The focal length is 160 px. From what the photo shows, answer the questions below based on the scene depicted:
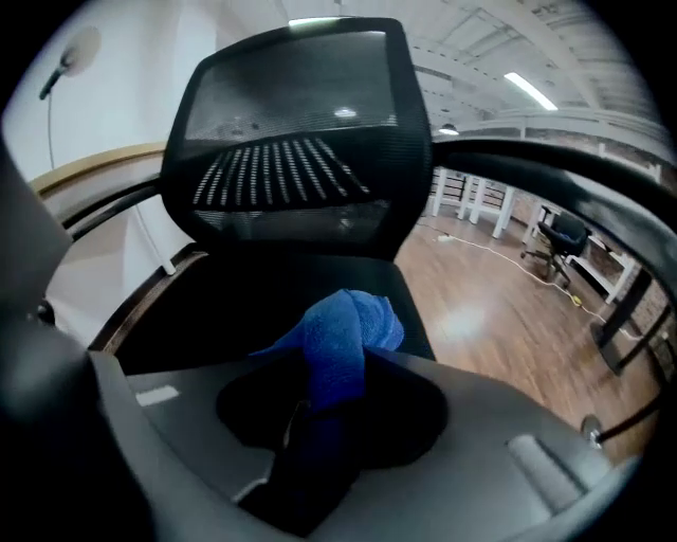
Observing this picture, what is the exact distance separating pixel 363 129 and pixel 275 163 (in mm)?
141

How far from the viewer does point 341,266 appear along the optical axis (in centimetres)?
29.9

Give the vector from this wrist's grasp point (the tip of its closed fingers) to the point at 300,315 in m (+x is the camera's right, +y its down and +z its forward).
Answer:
(-0.041, 0.014, 0.108)

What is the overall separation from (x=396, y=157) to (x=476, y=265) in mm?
1475

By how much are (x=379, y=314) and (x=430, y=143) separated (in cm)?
22.2

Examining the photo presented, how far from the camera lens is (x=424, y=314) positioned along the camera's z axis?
74.4 cm

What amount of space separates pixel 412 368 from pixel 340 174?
23.4 cm

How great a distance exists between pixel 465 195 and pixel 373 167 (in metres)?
2.938

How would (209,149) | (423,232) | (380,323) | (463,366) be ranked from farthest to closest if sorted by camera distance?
1. (423,232)
2. (463,366)
3. (209,149)
4. (380,323)

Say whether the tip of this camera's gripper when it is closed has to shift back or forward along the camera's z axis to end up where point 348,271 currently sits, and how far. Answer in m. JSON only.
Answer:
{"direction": "forward", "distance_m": 0.180}

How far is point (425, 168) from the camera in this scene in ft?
0.566

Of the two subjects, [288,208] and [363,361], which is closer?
[363,361]

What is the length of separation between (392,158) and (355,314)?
0.202 meters

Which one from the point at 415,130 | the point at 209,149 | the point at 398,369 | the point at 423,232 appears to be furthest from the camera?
the point at 423,232

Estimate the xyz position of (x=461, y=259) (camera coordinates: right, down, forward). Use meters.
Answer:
(1.097, -0.071, 1.176)

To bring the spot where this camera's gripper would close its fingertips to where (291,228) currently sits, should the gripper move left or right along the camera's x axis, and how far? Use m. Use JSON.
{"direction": "left", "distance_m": 0.073}

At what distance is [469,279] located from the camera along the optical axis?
0.960 metres

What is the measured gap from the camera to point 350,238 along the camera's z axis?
28.5 cm

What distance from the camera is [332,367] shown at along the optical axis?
7.7 cm

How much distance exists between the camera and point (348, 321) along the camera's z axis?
3.78 inches

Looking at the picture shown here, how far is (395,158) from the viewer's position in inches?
7.06

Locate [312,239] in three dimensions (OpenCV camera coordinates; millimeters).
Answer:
(-43, -54, 299)

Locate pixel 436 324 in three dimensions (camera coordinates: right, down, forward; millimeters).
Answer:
(502, 280, 693)

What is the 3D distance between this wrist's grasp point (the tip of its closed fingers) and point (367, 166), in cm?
21.7

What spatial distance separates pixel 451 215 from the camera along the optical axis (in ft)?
7.185

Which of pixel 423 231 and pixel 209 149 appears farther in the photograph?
pixel 423 231
